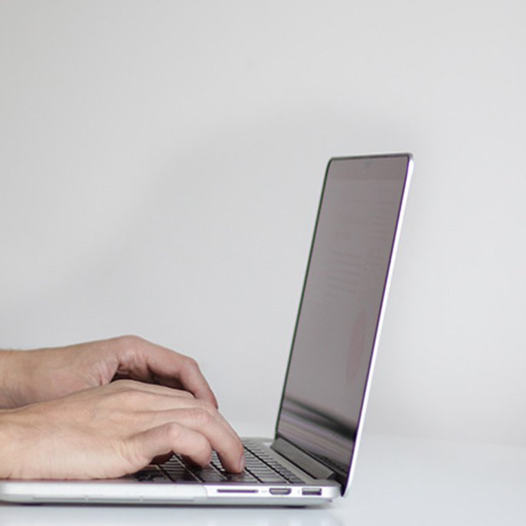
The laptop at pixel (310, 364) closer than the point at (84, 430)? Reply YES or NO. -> NO
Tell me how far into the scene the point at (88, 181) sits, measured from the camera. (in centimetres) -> I'd estimate 136.0 cm.
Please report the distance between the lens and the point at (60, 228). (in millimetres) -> The depth is 1369 mm.
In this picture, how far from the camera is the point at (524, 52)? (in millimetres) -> 1220 mm from the camera.
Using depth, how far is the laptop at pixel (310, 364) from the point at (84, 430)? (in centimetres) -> Roughly 20.0 cm in a straight line.
